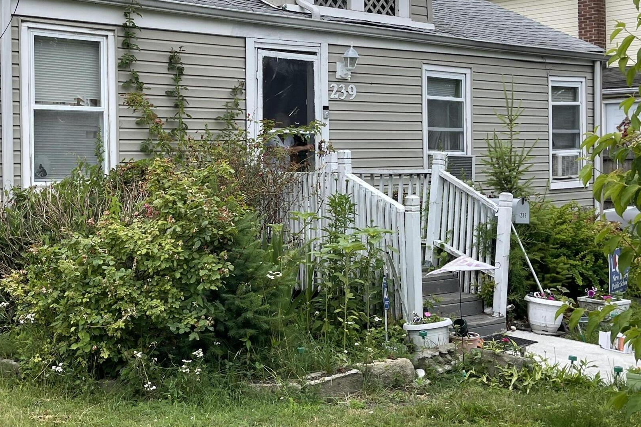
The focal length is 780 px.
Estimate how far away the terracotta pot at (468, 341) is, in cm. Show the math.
Opposite edges: (450, 341), (480, 335)
True size ~ 25.4 cm
Size in pixels = sqrt((480 - 450)**2 + (341 - 335)**2) = 31 px
Distance from the camera = focal length * true size / size in pixels = 780 * 25.4 / 31 = 639.1 cm
